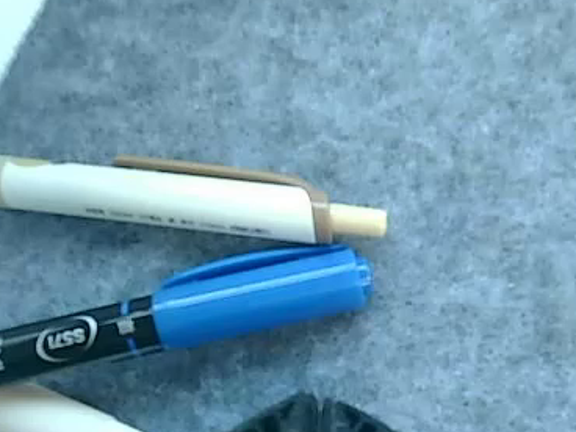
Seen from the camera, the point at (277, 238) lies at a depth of 13.6 cm.
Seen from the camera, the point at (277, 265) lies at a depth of 12.9 cm.
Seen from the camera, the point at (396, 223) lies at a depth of 13.7 cm.
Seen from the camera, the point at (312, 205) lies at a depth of 13.2 cm.
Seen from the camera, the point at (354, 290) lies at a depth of 12.4 cm.
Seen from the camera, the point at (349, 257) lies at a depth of 12.7 cm.
